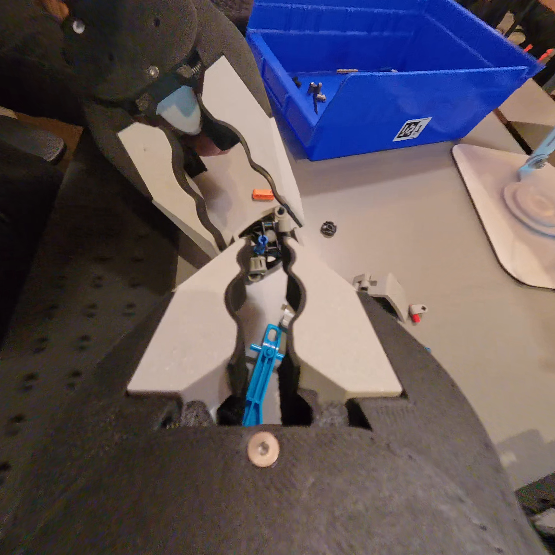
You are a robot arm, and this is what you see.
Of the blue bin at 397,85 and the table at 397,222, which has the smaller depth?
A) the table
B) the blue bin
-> B
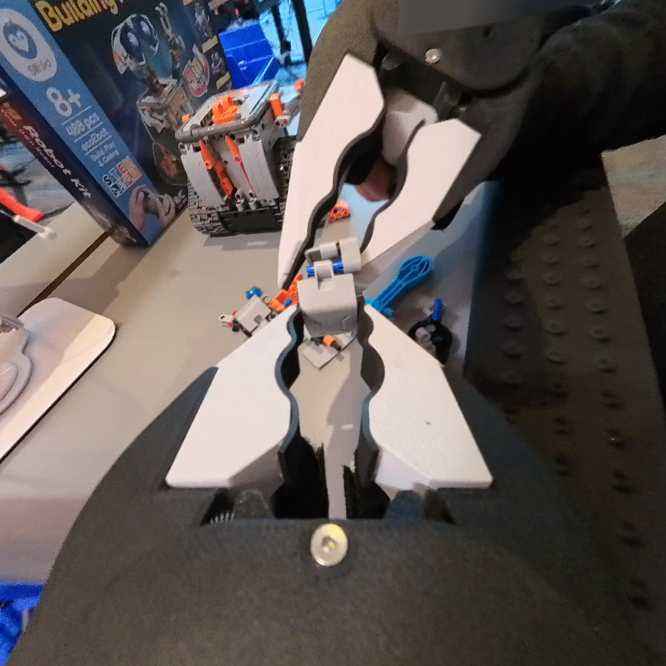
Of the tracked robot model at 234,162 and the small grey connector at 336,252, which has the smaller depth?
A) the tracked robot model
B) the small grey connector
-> B
